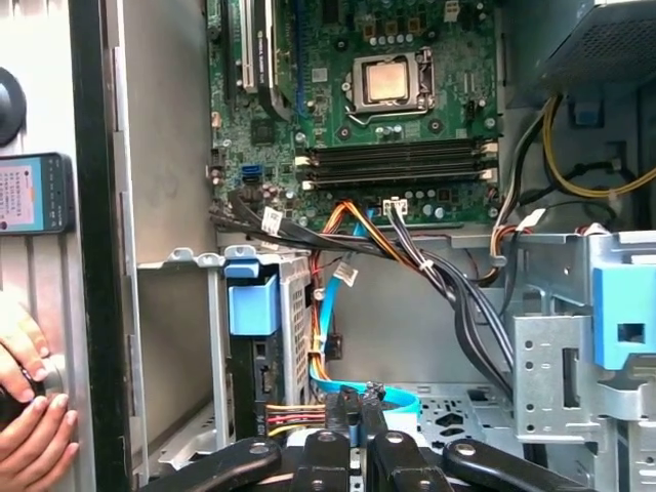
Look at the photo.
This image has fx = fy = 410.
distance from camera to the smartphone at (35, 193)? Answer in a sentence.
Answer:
The smartphone at (35, 193) lies at roughly 396 mm from the camera.
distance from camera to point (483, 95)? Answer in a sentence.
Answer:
Point (483, 95) lies at roughly 327 mm from the camera.
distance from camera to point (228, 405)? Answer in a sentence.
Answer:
Point (228, 405) lies at roughly 226 mm from the camera.
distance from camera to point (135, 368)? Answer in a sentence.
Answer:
Point (135, 368) lies at roughly 215 mm from the camera.
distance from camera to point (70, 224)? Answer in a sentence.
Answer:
Point (70, 224) lies at roughly 397 mm from the camera.
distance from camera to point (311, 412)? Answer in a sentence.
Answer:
Point (311, 412) lies at roughly 209 mm from the camera.
